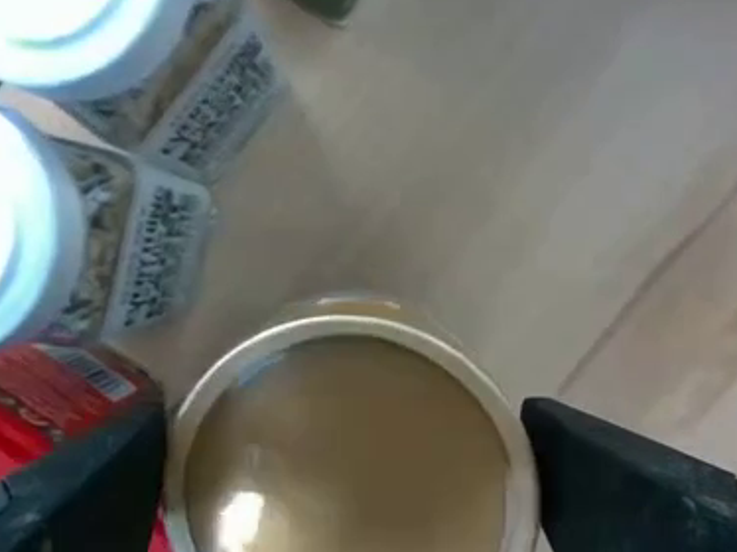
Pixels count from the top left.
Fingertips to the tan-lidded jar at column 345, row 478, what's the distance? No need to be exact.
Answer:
From the end effector fingertips to the tan-lidded jar at column 345, row 478 it is 0.02 m.
